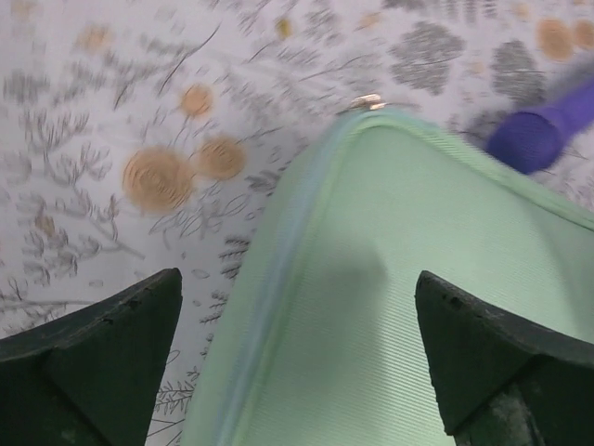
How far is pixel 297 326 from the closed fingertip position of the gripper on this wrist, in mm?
19

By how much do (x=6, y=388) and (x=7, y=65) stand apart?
8.98 inches

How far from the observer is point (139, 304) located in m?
0.11

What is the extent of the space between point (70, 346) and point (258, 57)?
0.763 ft

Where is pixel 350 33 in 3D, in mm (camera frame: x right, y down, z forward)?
(39, -137, 289)

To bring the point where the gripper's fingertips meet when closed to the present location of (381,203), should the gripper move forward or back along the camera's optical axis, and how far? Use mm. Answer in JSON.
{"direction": "forward", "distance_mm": 25}

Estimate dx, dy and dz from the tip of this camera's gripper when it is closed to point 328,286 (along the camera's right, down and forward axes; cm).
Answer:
(1.3, 0.5, 0.9)

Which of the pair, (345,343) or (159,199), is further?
(159,199)

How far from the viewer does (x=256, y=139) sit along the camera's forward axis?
0.26m

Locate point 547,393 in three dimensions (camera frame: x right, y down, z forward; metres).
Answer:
(0.043, 0.029, 0.067)

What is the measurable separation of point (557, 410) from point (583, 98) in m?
0.33

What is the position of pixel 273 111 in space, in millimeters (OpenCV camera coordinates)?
(-16, -74, 266)

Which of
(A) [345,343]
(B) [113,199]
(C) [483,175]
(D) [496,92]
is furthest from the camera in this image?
(D) [496,92]

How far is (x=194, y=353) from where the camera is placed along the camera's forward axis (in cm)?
23.6

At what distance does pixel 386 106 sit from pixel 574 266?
0.16 m

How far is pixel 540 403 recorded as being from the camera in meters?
0.07

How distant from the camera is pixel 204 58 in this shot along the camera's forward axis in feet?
0.84

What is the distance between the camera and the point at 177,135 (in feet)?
0.81

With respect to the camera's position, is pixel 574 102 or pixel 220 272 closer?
pixel 220 272

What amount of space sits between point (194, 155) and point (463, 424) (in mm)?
204

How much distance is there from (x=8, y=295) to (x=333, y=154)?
187mm

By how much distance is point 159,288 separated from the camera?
12.4 cm

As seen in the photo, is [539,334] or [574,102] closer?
[539,334]

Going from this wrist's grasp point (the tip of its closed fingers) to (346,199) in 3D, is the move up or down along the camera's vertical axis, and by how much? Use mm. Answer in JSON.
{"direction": "up", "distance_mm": 30}

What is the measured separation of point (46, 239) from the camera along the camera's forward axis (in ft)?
0.72

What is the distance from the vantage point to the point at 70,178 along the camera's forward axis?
226mm

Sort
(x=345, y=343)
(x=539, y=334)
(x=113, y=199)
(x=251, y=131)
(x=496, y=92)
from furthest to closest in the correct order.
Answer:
1. (x=496, y=92)
2. (x=251, y=131)
3. (x=113, y=199)
4. (x=345, y=343)
5. (x=539, y=334)
